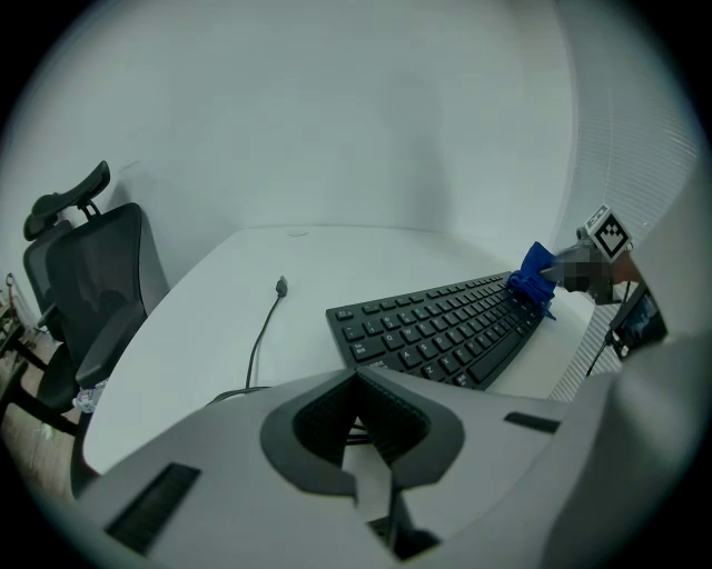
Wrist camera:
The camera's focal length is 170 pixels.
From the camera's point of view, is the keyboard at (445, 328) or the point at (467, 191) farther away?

the point at (467, 191)

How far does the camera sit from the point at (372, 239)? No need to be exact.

around 44 cm

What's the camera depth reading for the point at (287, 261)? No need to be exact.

around 29 cm

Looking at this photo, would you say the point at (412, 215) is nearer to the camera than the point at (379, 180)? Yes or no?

no

